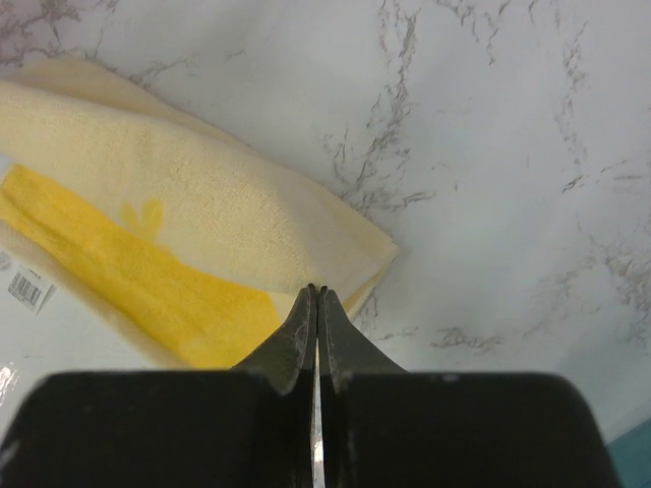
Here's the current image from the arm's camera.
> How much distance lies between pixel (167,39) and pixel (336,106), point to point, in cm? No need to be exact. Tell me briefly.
About 13 cm, straight-line.
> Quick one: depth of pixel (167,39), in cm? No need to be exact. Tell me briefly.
26 cm or so.
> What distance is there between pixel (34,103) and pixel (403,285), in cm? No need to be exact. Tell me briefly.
22 cm or so.
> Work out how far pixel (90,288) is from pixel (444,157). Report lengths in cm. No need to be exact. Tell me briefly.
My estimate is 23 cm.
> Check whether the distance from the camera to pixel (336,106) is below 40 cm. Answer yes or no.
yes
